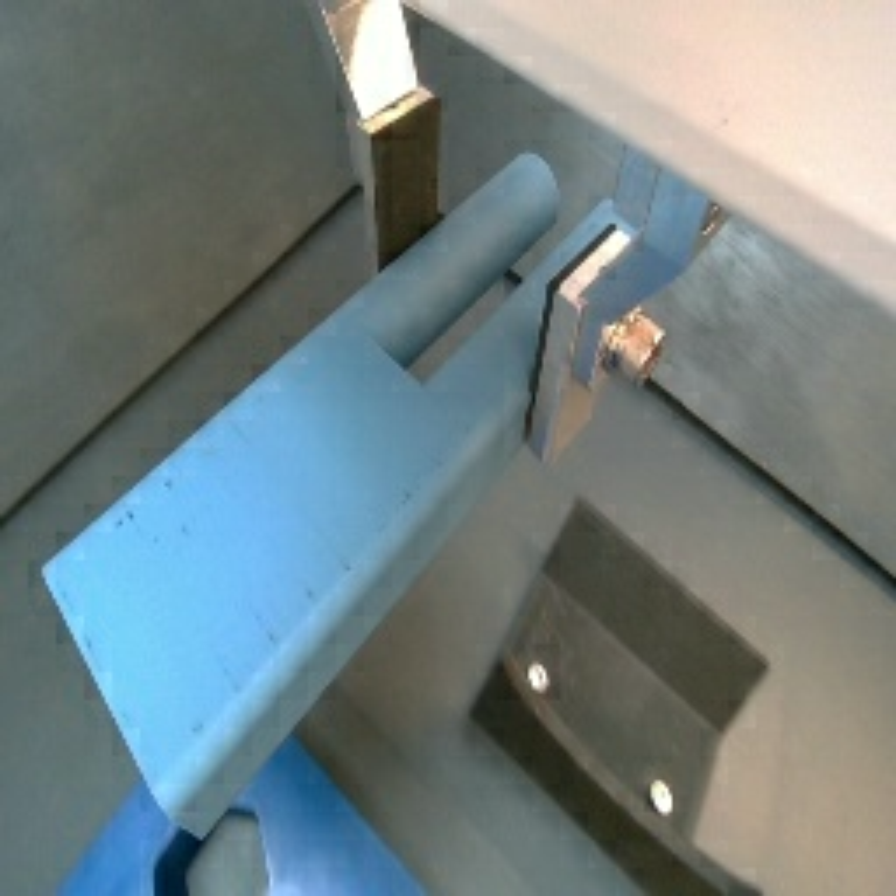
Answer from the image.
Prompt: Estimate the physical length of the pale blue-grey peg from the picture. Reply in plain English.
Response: I'd say 16.4 cm.

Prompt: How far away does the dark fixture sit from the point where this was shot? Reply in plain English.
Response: It's roughly 29.7 cm from the lens.

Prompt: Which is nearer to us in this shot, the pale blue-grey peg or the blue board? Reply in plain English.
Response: The pale blue-grey peg sits closer.

